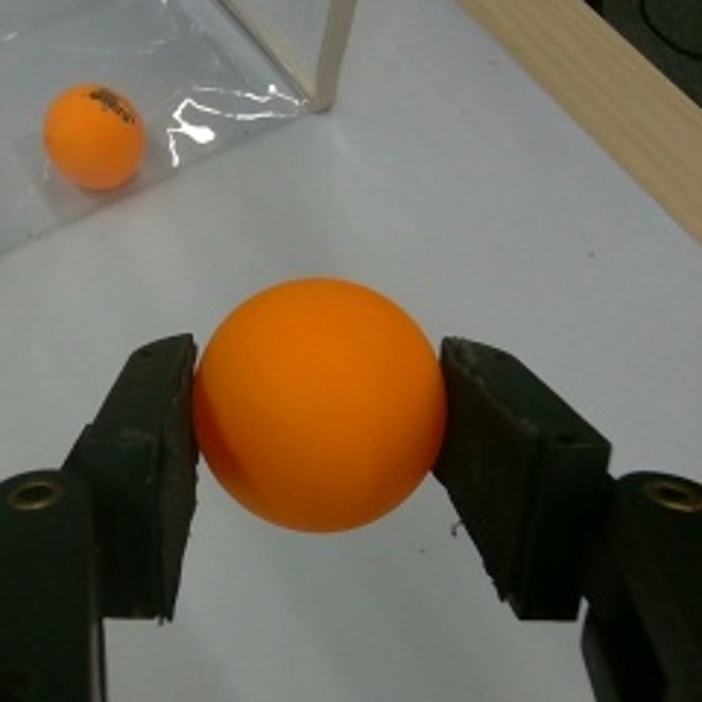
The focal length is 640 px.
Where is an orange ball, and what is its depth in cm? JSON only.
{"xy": [92, 127], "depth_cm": 24.0}
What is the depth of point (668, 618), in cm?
5.4
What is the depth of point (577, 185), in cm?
29.8
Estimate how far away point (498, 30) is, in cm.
36.4
